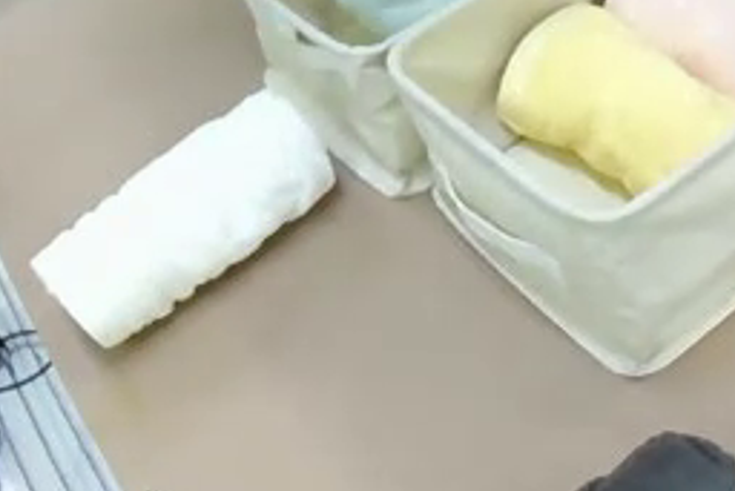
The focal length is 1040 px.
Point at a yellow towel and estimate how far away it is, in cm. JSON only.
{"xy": [584, 90], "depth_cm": 64.8}
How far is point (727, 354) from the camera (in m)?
0.596
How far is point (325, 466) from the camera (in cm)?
61.2
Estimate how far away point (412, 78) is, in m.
0.652
